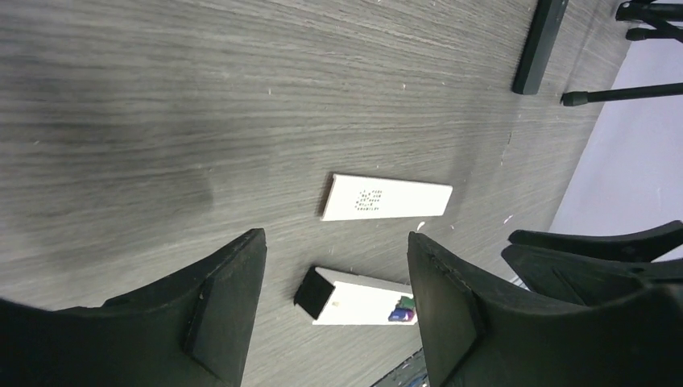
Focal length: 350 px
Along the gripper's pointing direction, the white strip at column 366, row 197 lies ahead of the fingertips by 0.060 m.
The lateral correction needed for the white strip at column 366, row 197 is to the right.
